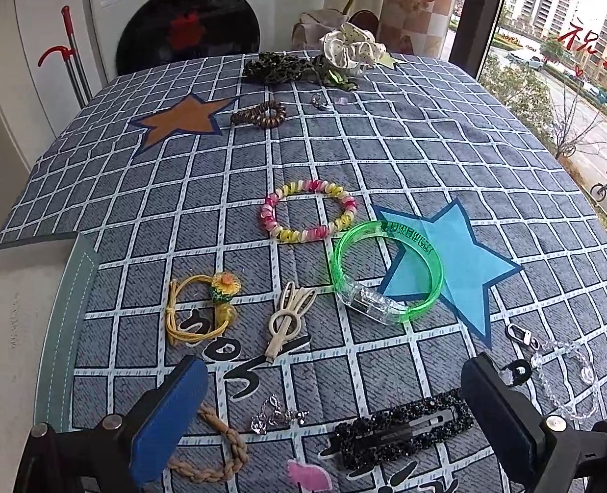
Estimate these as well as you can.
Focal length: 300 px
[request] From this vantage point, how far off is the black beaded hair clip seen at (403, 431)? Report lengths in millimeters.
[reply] 134 millimeters
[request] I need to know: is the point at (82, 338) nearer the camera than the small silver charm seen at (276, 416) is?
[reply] no
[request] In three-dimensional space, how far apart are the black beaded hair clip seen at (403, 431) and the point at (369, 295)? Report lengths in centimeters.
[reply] 8.5 centimeters
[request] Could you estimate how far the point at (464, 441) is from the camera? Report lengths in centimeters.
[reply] 12.9 centimeters
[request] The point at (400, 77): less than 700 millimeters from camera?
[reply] yes
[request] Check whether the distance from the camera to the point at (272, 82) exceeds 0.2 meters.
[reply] yes
